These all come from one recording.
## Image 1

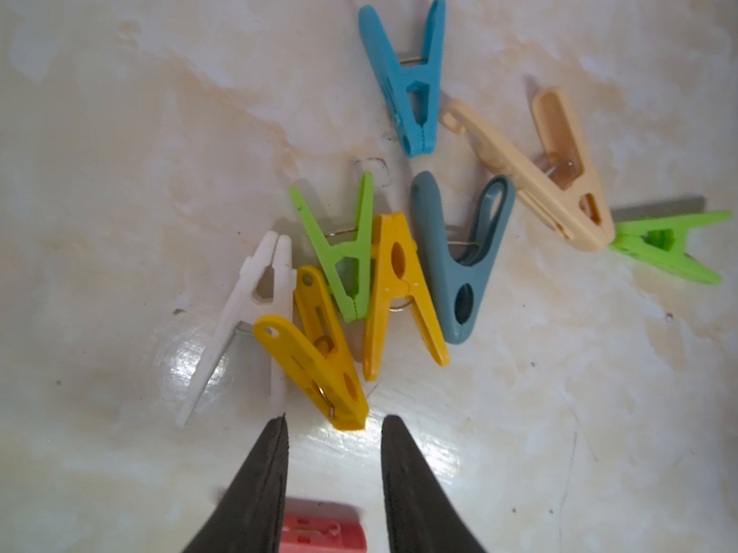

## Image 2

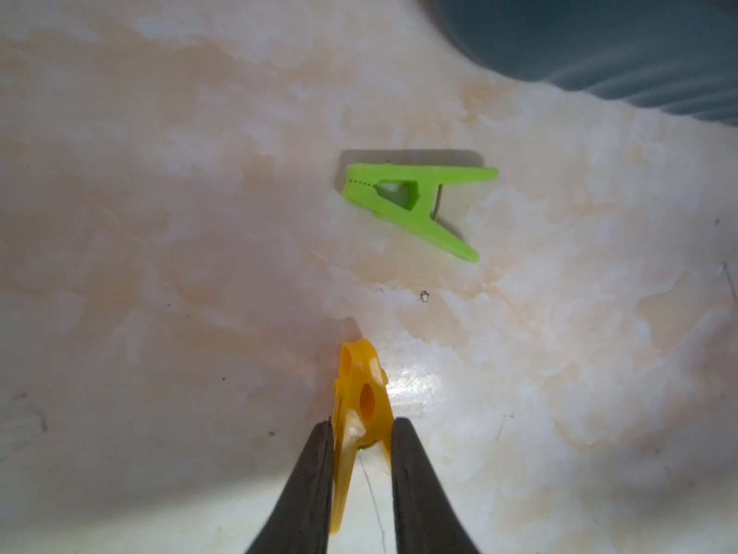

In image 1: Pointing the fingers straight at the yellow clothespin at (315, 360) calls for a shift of 0.004 m to the left and 0.021 m up.
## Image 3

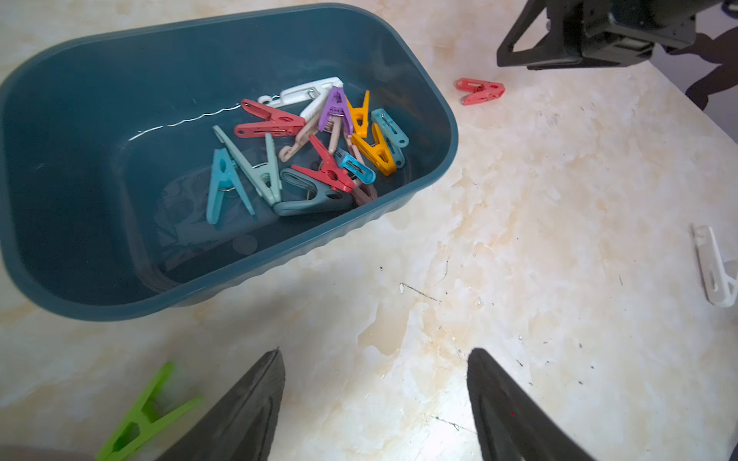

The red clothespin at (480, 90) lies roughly 0.303 m from the fingertips.
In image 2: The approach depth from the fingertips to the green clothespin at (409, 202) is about 0.031 m.
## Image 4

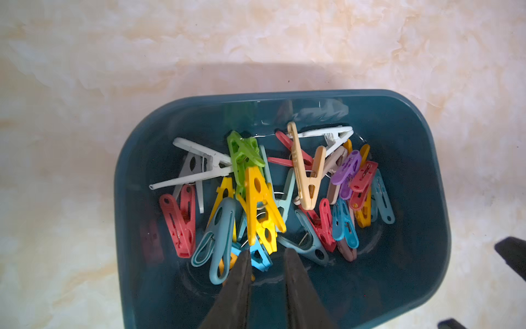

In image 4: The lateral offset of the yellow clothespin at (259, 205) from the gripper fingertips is 0.004 m to the left.
